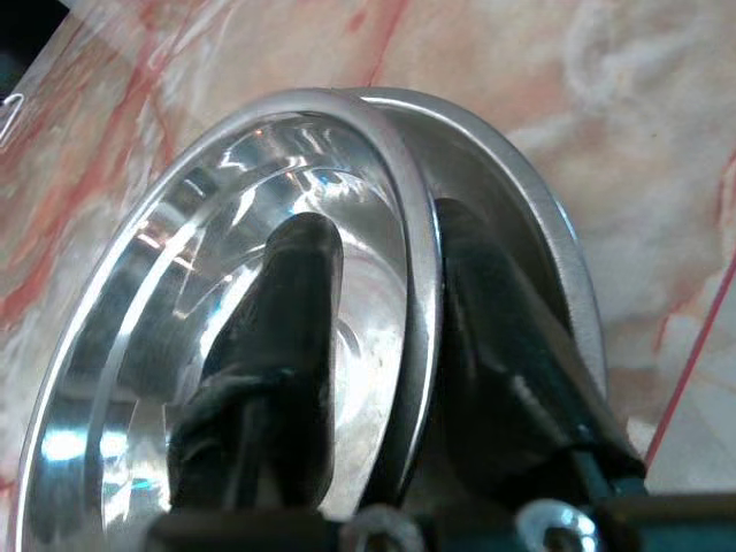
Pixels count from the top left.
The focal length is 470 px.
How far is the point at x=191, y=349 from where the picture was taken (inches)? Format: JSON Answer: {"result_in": 6.4}
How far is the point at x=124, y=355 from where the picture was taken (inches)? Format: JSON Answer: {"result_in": 6.3}
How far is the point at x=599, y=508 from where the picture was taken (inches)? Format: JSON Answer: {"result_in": 2.3}
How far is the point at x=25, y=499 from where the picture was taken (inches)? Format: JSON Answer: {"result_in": 5.3}
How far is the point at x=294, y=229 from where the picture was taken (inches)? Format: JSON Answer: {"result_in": 3.2}
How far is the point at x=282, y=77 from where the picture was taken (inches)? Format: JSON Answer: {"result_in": 9.4}
